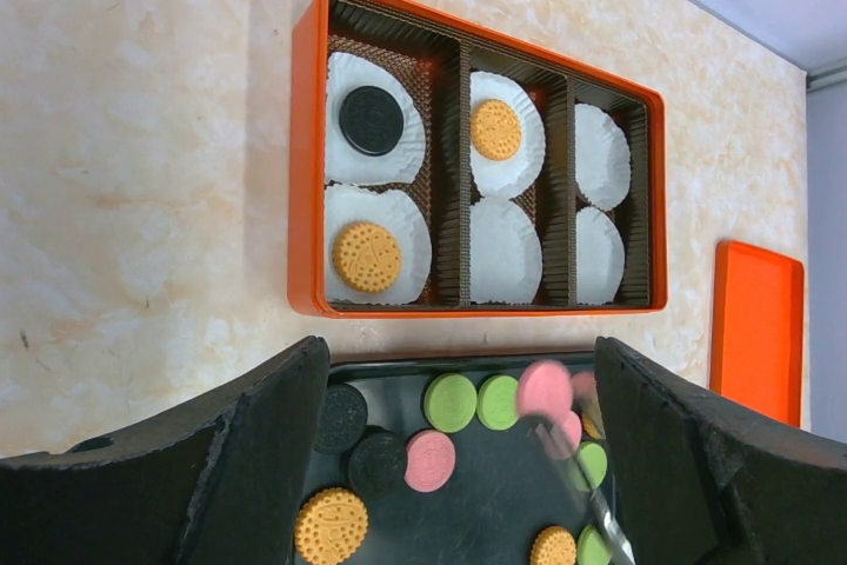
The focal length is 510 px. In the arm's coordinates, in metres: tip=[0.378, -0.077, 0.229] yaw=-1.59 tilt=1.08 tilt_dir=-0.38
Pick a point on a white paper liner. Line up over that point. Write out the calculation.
White paper liner: at (355, 167)
Spot straight below the gripper: (276, 339)
Gap right in the image: about 0.044 m
Gap up in the image: about 0.117 m
Image right, in the arm's axes = (cos(yaw), sin(yaw)) = (cos(-1.59), sin(-1.59)) = (-0.019, -1.000)
Image up, in the arm's axes = (-sin(yaw), cos(yaw)) = (1.000, -0.019)
Move = gap right * image right + gap up * image up = 0.044 * (-0.019, -1.000) + 0.117 * (1.000, -0.019) = (0.116, -0.046) m
Target = tip + move = (0.378, -0.077) + (0.116, -0.046) = (0.494, -0.123) m
Length of the move = sqrt(0.116^2 + (-0.046)^2) = 0.125 m
Already lined up (within 0.02 m)? 0.125 >= 0.02, so no
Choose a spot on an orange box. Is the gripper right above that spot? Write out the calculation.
Orange box: at (427, 46)
Spot straight below the gripper: (276, 339)
Gap right in the image: about 0.087 m
Gap up in the image: about 0.209 m
Image right, in the arm's axes = (cos(yaw), sin(yaw)) = (cos(-1.59), sin(-1.59)) = (-0.019, -1.000)
Image up, in the arm's axes = (-sin(yaw), cos(yaw)) = (1.000, -0.019)
Move = gap right * image right + gap up * image up = 0.087 * (-0.019, -1.000) + 0.209 * (1.000, -0.019) = (0.207, -0.091) m
Target = tip + move = (0.378, -0.077) + (0.207, -0.091) = (0.585, -0.168) m
Length of the move = sqrt(0.207^2 + (-0.091)^2) = 0.226 m
Lined up (within 0.02 m)? 0.226 >= 0.02, so no
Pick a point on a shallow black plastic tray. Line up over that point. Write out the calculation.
Shallow black plastic tray: at (473, 523)
Spot straight below the gripper: (276, 339)
Gap right in the image: about 0.160 m
Gap up in the image: about -0.146 m
Image right, in the arm's axes = (cos(yaw), sin(yaw)) = (cos(-1.59), sin(-1.59)) = (-0.019, -1.000)
Image up, in the arm's axes = (-sin(yaw), cos(yaw)) = (1.000, -0.019)
Move = gap right * image right + gap up * image up = 0.160 * (-0.019, -1.000) + (-0.146) * (1.000, -0.019) = (-0.149, -0.157) m
Target = tip + move = (0.378, -0.077) + (-0.149, -0.157) = (0.229, -0.234) m
Length of the move = sqrt((-0.149)^2 + (-0.157)^2) = 0.216 m
Already lined up (within 0.02 m)? 0.216 >= 0.02, so no
